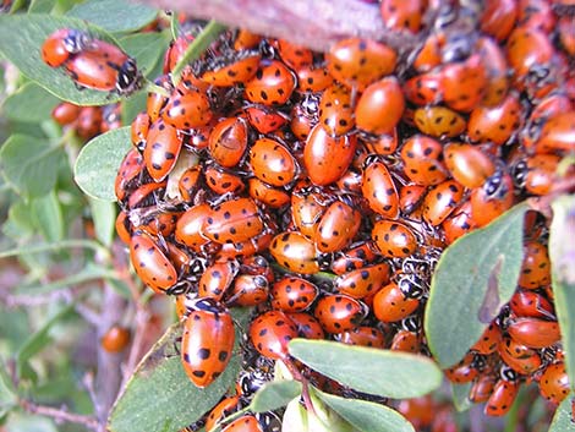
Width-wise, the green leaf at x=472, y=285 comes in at 0.5 cm.
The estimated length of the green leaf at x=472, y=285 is 1.1 cm.
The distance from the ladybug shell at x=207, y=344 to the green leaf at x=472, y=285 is 1.9 cm.
